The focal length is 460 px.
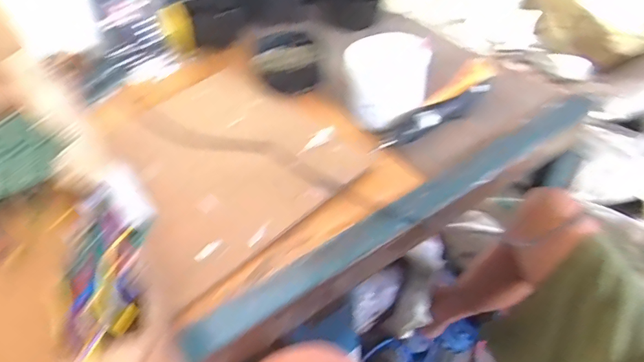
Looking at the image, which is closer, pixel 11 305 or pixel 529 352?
pixel 11 305

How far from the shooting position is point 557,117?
2.332 ft

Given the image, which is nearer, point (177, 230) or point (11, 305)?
point (11, 305)

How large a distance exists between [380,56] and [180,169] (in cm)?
31.4

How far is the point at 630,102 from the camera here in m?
1.417

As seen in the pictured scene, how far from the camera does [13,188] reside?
1.691ft

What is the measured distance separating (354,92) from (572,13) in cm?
170.6

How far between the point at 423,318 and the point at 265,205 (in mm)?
643

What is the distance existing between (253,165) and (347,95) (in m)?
0.222

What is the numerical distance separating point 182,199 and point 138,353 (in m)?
0.259

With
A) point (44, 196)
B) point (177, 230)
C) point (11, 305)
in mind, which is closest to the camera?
point (11, 305)

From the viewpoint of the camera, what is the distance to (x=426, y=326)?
107.5 cm

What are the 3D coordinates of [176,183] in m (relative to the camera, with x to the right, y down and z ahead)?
(-0.181, 0.004, 0.572)

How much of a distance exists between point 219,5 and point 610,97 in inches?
48.76

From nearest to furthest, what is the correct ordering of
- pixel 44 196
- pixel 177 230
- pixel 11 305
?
pixel 11 305 → pixel 44 196 → pixel 177 230

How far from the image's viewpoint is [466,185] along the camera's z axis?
588 mm

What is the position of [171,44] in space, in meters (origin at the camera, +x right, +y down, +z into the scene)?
(-0.275, -0.250, 0.853)

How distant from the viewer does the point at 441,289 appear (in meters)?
1.046

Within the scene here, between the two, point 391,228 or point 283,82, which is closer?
point 391,228

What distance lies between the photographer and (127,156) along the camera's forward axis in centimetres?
55.9

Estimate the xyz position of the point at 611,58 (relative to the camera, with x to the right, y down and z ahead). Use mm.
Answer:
(1101, -465, 1722)

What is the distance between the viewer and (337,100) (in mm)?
737

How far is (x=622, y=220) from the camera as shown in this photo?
3.230 feet
